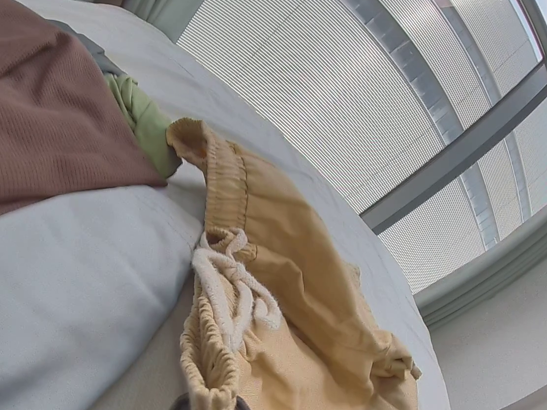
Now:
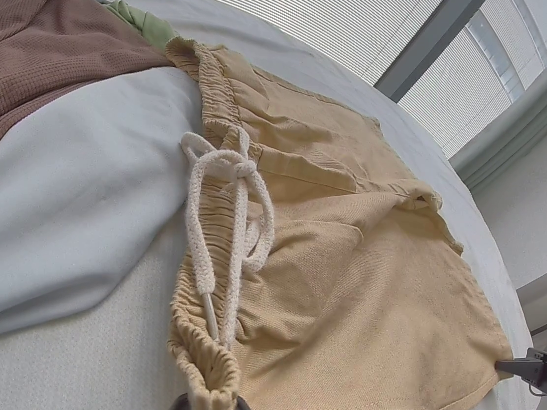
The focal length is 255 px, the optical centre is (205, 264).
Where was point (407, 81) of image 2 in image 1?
[391, 217]
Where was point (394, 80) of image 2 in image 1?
[379, 214]
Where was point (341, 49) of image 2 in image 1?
[339, 174]
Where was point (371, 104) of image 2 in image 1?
[354, 241]
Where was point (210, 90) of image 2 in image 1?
moved
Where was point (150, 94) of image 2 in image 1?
[93, 240]
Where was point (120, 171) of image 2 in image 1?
[4, 374]
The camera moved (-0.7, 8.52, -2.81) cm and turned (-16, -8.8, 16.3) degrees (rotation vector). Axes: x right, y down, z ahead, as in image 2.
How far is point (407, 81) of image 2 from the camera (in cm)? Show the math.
Same point in image 1: (391, 217)
Lens distortion: too large to triangulate
Estimated depth ~ 89.8 cm
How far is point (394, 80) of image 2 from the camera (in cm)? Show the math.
Same point in image 1: (379, 214)
Lens distortion: too large to triangulate
Estimated depth ~ 94.5 cm
